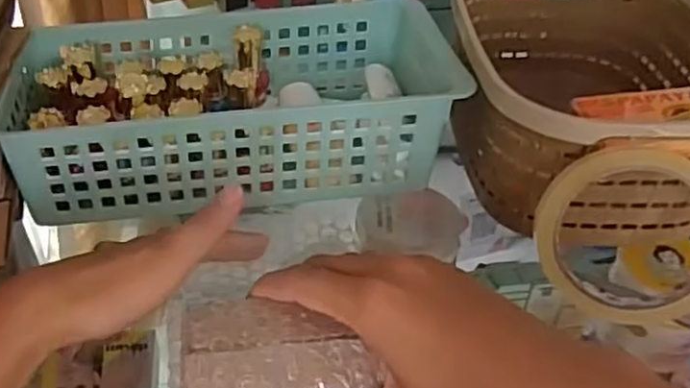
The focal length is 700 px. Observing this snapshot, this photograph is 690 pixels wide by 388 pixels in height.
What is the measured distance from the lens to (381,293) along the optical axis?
29.1cm

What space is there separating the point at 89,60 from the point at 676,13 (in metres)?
0.410

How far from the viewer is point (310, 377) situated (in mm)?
314

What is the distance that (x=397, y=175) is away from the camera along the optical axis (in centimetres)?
48.0

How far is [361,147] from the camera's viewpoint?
0.460 metres

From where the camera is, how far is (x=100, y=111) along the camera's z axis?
17.78 inches

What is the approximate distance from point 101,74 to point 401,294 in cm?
30.4

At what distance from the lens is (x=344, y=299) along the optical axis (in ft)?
0.979

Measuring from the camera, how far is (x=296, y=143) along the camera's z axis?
1.459 ft

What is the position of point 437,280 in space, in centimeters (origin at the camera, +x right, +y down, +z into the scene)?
(3.6, 3.5, 29.9)

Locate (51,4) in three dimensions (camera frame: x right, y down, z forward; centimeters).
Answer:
(-49.5, -32.0, 110.6)

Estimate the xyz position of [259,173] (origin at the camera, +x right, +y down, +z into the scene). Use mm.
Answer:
(-57, -14, 453)

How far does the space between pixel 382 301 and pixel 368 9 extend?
0.303m

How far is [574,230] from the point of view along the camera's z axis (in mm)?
451

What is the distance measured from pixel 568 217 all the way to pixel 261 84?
0.228m

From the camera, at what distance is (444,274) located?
303 mm

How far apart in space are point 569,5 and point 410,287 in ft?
1.177

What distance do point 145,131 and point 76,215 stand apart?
3.08 inches
